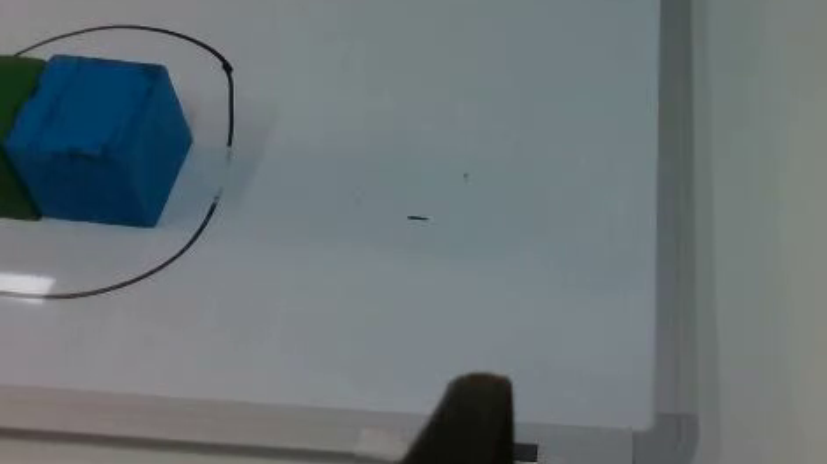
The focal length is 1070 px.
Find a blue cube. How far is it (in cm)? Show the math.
Position in the image: (99, 143)
Opposite edges: (88, 220), (106, 61)
Apparent span = √((106 - 88)² + (220 - 61)²) = 160 px
True span ≈ 6.7 cm
Depth = focal length × true span / apparent span = 1070 × 6.7 / 160 = 44.8 cm
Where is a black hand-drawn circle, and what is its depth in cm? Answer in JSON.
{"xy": [146, 29], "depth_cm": 54.2}
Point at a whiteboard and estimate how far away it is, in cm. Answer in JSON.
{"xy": [431, 16], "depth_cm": 55.2}
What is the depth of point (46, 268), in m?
0.450
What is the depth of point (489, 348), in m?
0.429
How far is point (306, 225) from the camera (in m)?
0.466
